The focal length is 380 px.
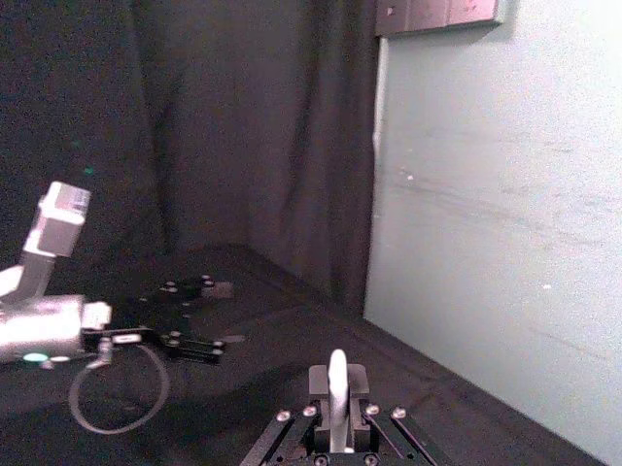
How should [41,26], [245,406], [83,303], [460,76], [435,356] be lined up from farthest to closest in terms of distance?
[435,356]
[460,76]
[41,26]
[245,406]
[83,303]

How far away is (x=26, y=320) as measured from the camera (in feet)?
1.107

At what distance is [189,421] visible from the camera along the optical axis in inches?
16.55

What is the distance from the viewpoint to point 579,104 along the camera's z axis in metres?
0.599

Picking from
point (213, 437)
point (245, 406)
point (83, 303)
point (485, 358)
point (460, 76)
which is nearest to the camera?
point (83, 303)

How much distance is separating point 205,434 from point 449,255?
0.618 m

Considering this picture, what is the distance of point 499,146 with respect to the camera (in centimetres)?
70.7

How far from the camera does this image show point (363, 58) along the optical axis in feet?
2.777

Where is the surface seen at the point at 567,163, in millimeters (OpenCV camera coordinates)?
(425, -117, 628)

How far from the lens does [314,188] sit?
3.088ft

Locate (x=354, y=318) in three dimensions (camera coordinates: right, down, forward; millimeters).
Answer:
(72, 139, 625)

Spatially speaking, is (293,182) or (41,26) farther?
(293,182)

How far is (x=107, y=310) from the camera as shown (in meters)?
0.385

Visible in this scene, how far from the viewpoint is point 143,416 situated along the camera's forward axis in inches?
16.70

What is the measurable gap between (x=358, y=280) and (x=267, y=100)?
49.7cm

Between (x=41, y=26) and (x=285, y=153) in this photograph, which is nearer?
(x=41, y=26)

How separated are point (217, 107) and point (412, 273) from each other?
584 millimetres

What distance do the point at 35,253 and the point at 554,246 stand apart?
0.741 metres

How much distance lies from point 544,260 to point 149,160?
78.4 centimetres

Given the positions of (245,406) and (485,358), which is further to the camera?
(485,358)

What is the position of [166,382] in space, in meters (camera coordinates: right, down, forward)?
(-0.180, 0.188, 0.478)

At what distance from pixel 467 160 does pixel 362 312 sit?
19.71 inches

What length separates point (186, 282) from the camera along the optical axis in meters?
0.451
